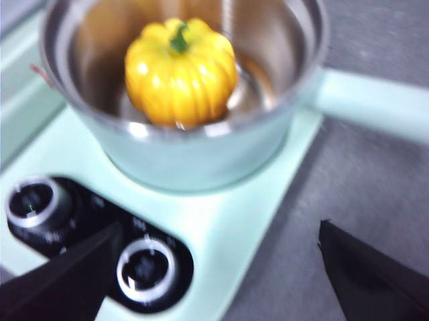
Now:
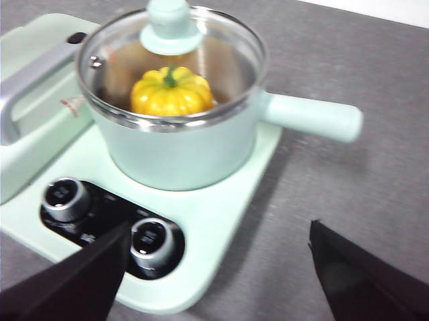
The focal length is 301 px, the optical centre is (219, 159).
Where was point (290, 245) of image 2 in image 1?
hidden
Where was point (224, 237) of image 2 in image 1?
[246, 266]
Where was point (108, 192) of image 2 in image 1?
[96, 195]
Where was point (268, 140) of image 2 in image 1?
[307, 124]
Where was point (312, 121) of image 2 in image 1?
[383, 116]
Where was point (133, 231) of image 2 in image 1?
[126, 261]
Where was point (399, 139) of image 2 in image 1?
out of view
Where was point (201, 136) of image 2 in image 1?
[221, 144]
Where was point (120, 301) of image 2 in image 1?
out of view
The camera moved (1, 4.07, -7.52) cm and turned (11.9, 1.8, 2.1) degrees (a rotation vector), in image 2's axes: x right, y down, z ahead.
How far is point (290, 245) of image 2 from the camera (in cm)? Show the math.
In image 1: hidden, so can't triangulate
Depth by eye ≈ 30.4 cm
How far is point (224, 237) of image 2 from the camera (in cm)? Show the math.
In image 1: (246, 266)
Lens distortion: small
Without the rotation = (246, 266) rotated by (-11.9, -1.8, -2.1) degrees = (244, 342)
Parallax in y = 342 - 237 = 105 px
Pixels from centre = 342 - 159 = 183 px
Depth = (focal length * move down - pixels from centre * move ahead) / parallax = (301 * 4.07 - 183 * (-7.52)) / 105 = (1225.07 - (-1376.16)) / 105 = 2601.23 / 105 = 24.8 cm
